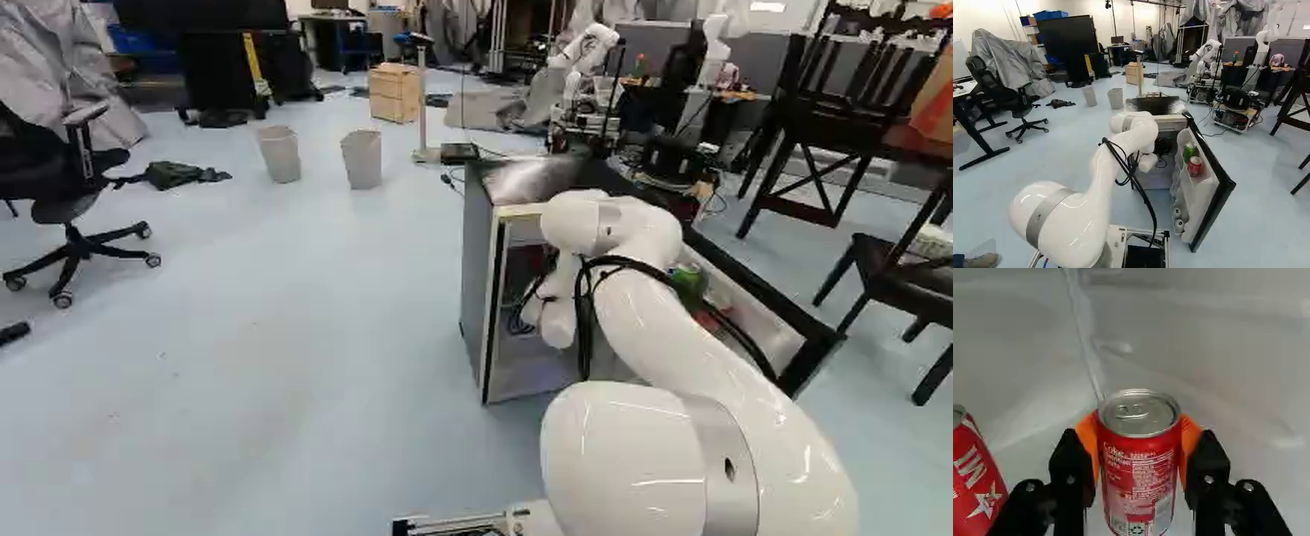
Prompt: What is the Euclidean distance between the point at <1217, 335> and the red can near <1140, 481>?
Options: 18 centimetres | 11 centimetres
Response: 11 centimetres

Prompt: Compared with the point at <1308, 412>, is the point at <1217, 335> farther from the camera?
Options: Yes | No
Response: Yes

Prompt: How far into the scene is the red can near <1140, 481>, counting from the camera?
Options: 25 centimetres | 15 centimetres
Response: 15 centimetres

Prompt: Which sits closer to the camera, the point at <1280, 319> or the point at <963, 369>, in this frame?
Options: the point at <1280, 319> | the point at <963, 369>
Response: the point at <1280, 319>

